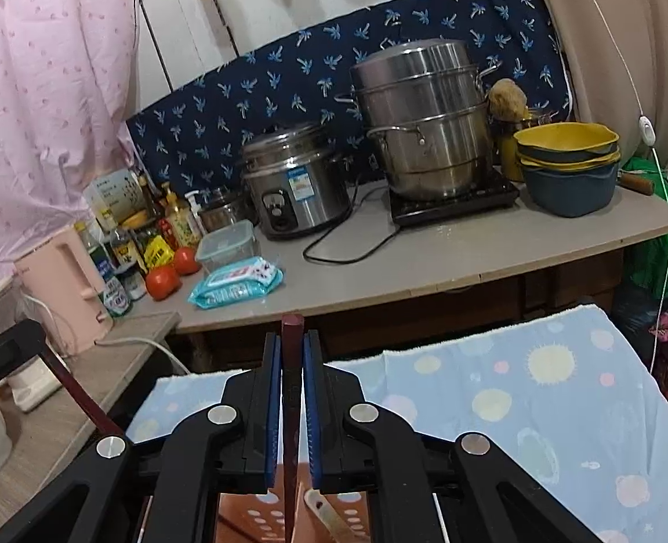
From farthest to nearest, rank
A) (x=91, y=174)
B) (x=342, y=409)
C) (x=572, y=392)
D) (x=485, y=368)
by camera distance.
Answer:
(x=91, y=174) → (x=485, y=368) → (x=572, y=392) → (x=342, y=409)

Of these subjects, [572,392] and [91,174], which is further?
[91,174]

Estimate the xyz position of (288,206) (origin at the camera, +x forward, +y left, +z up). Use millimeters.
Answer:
(832, 106, 152)

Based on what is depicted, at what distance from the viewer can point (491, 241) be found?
609mm

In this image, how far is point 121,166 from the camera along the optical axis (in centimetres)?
108.1

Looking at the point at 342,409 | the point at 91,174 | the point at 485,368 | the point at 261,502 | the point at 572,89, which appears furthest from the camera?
the point at 91,174

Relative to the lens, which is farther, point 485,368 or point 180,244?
point 180,244

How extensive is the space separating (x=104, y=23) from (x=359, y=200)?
106.9 cm

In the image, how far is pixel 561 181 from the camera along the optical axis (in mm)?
548

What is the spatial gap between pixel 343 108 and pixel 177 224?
0.61 m

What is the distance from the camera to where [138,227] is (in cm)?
96.0

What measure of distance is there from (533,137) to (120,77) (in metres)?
1.27

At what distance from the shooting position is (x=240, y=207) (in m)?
1.05

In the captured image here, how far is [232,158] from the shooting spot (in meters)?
1.11

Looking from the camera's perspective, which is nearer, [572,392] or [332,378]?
[332,378]

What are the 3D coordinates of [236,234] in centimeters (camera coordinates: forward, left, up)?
(85.8, 23.8, 9.2)

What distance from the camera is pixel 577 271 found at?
0.62 meters

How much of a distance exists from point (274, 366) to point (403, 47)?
2.285 feet

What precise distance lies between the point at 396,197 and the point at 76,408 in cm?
77.0

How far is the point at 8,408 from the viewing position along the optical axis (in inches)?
17.70

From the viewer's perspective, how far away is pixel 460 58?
0.59 meters

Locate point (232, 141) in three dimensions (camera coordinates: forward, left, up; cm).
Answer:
(107.8, 32.2, 42.2)

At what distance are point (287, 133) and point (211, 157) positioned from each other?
1.464 feet
